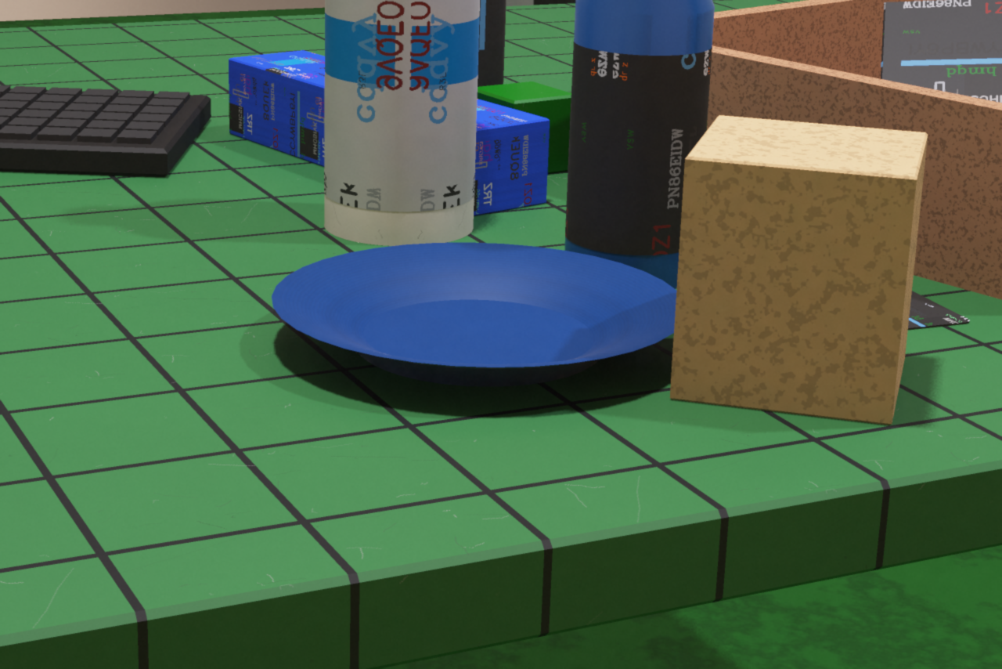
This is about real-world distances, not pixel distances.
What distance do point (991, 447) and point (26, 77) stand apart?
2.293ft

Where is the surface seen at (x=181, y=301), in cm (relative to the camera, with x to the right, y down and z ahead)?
(-12.2, -1.3, 74.3)

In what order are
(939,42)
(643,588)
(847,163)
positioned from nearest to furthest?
(643,588)
(847,163)
(939,42)

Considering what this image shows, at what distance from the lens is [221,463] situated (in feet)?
1.940

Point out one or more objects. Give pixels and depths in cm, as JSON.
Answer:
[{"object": "plate", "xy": [477, 310], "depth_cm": 73.1}]

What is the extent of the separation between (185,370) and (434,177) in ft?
0.618

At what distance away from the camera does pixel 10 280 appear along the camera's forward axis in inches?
29.96

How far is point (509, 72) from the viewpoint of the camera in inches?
47.47

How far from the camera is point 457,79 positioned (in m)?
0.814

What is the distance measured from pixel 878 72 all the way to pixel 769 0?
0.480 meters

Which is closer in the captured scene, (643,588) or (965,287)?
(643,588)

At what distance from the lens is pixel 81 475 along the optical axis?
0.579m

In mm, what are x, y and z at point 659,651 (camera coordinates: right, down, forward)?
(153, 306, 1891)

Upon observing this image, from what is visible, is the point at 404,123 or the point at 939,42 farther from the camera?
the point at 939,42

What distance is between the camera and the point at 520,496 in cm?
57.5

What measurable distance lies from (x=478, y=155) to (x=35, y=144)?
0.710 feet

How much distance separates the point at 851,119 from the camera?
0.817 m

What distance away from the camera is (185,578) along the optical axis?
1.690 feet
